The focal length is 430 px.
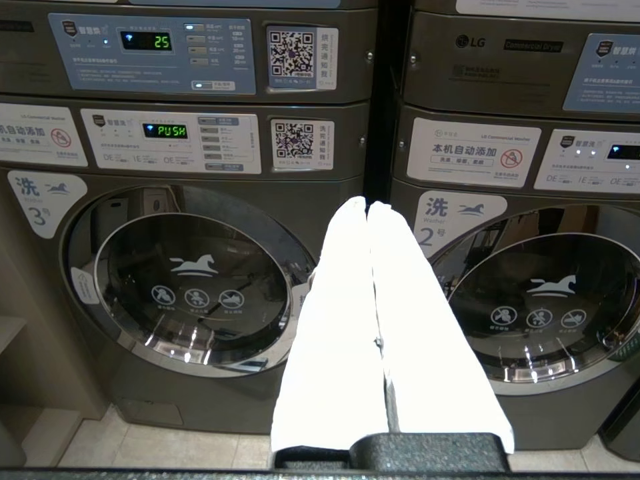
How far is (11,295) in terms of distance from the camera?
100.6 cm

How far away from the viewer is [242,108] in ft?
2.194

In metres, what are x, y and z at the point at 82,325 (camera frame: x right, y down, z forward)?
(-0.570, 0.203, 1.043)

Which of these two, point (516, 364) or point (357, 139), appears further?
point (516, 364)

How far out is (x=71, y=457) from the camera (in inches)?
49.56

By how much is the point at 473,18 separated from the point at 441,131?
0.159 metres

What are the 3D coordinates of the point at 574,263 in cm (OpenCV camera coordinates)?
(48.4, 4.3, 82.5)

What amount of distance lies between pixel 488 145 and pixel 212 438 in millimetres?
1084

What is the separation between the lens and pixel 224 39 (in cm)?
60.8

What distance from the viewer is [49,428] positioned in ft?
4.236

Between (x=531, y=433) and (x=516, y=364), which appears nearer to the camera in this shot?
(x=516, y=364)

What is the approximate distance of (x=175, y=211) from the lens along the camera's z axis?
0.806 m

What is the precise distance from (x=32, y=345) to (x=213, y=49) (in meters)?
0.956

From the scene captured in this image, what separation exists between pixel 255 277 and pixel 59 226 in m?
0.387

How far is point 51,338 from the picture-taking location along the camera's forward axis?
110.1cm

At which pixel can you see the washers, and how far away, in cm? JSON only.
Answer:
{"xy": [192, 293], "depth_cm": 95.0}

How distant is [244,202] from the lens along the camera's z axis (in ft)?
2.567

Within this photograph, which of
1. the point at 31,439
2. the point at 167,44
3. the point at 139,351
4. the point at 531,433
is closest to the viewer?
the point at 167,44
